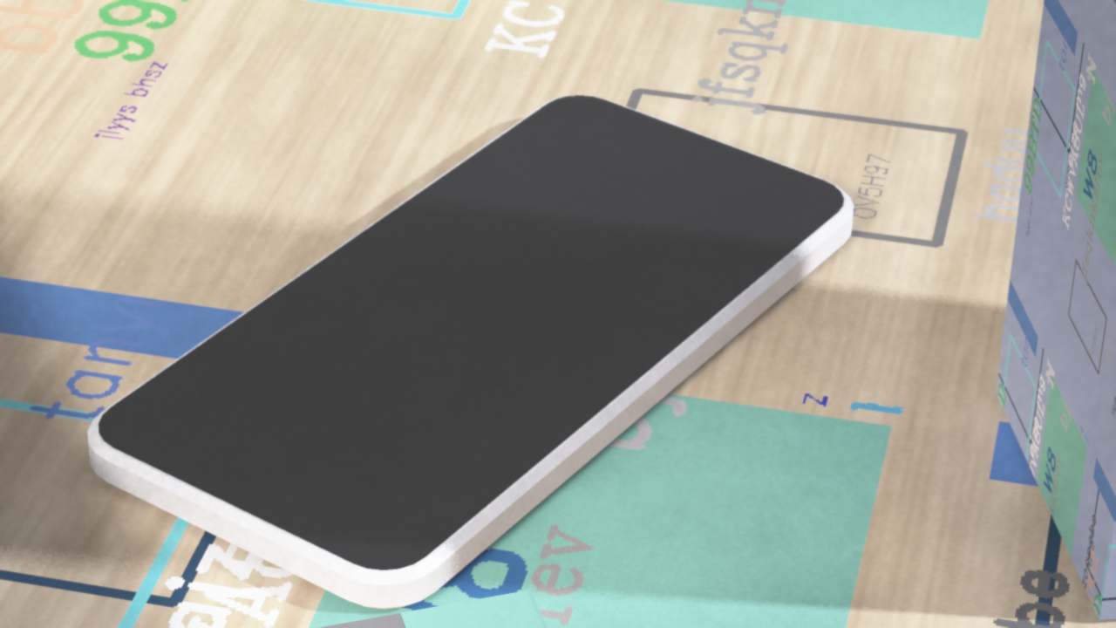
What's the depth of the phone seen at (x=469, y=348) in this frame? Report lengths in m. Digits only.
0.545

Say how far the phone seen at (x=469, y=348) is from pixel (x=255, y=458). Report lengths in m. Digits only.
0.051

Tell me how far into the scene pixel (x=822, y=549) sits, measured from the camera. Report lengths in m. Digits only.
0.510

what depth is pixel (x=255, y=458) at
Report lengths in m. Digits only.
0.516

Give the depth of pixel (x=282, y=346) relative to the camera. Report lengths in m. Digits only.
0.544

What distance separates pixel (x=407, y=485) from the camera? Report lengths in m. Digits only.
0.510

How far back from the lens is pixel (x=216, y=412)? Report lengths in m. Digits only.
0.527

Give me the depth of pixel (x=500, y=516). Report lengths in m. Digits only.
0.507

